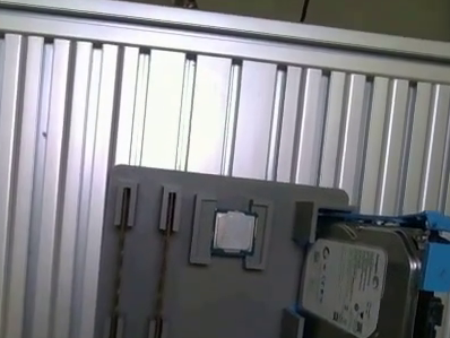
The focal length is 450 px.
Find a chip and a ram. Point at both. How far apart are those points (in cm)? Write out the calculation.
Chip: at (232, 232), depth ≈ 36.7 cm
Ram: at (162, 277), depth ≈ 37.3 cm
Difference in the image plane ≈ 6.9 cm
Depth difference = 37.3 - 36.7 = 0.6 cm
Straight-line distance = sqrt(difference in the image plane^2 + depth difference^2) = sqrt(6.9^2 + 0.6^2) = 6.9 cm
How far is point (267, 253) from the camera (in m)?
0.379
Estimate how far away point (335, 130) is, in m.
0.386
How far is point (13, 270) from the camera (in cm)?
37.6
